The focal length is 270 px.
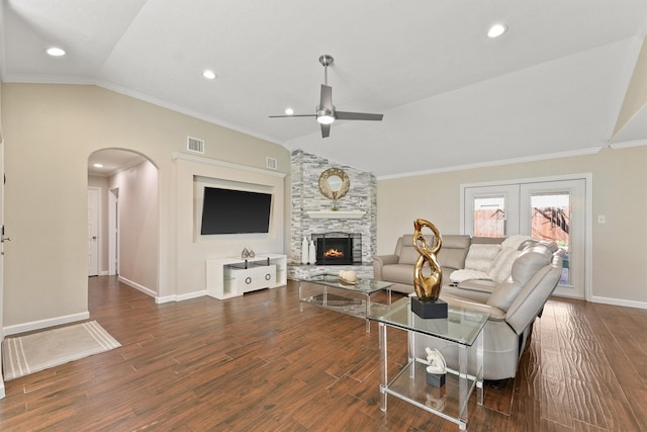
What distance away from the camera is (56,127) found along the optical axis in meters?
3.15

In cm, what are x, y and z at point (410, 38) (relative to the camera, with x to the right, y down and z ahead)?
(82, -166, 255)

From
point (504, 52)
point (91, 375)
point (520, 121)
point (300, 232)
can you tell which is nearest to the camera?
point (91, 375)

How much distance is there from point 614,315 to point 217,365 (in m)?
4.78

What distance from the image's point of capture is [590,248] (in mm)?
4129

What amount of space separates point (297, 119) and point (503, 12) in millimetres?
3045

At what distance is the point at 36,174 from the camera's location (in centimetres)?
304

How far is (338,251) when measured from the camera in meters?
6.17

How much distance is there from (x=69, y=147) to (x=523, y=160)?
21.7 feet

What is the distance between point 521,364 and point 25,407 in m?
3.64

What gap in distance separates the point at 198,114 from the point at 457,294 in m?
4.50

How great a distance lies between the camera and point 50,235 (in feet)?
10.2

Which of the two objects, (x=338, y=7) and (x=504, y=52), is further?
(x=504, y=52)

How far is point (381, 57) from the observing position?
2.83m

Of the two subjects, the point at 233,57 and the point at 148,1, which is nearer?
the point at 148,1

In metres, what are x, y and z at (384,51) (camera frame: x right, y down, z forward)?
(0.61, -1.66, 2.73)

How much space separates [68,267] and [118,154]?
2.40 meters

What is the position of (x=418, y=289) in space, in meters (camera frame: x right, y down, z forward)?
(0.68, 0.53, 1.96)

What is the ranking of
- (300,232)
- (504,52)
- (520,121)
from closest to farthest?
(504,52)
(520,121)
(300,232)

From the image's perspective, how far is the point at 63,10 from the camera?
2166mm

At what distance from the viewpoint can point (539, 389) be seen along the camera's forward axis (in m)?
1.94

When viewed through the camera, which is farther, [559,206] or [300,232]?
[300,232]

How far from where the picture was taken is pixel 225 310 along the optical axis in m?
3.67
